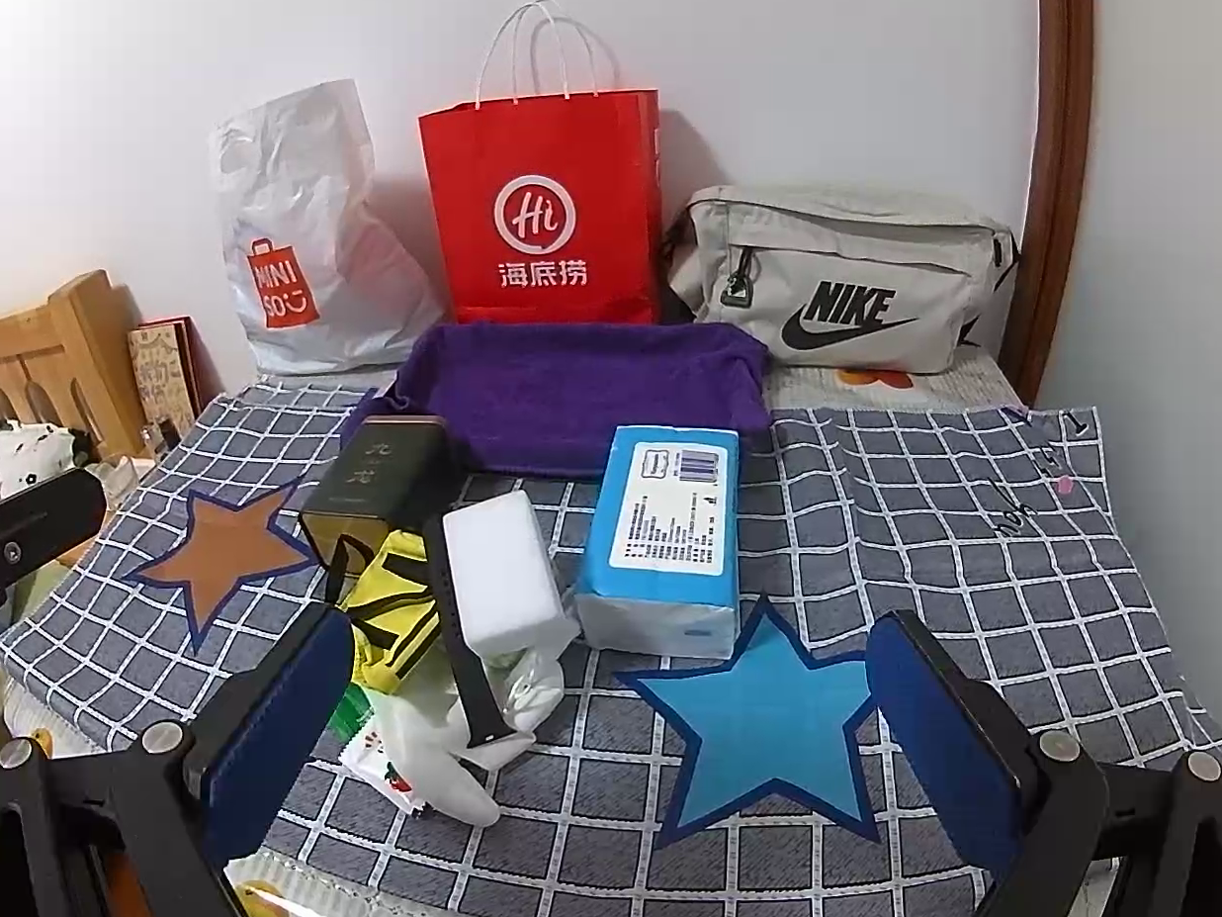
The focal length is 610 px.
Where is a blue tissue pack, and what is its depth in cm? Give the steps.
Position in the image: (659, 573)
Edge pixels: (588, 537), (737, 545)
Size in pixels = sqrt((737 - 588)^2 + (545 - 537)^2) = 149 px
Real size ≈ 8.7 cm
Distance from the camera = focal length * real size / size in pixels = 610 * 8.7 / 149 = 35.6 cm
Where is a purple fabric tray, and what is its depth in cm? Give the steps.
Position in the image: (534, 399)
Edge pixels: (369, 400), (761, 400)
Size in pixels = 761 - 369 = 392 px
Real size ≈ 35.3 cm
Distance from the camera = focal length * real size / size in pixels = 610 * 35.3 / 392 = 54.9 cm
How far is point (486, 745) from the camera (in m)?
0.285
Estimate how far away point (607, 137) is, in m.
0.533
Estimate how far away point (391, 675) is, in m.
0.292
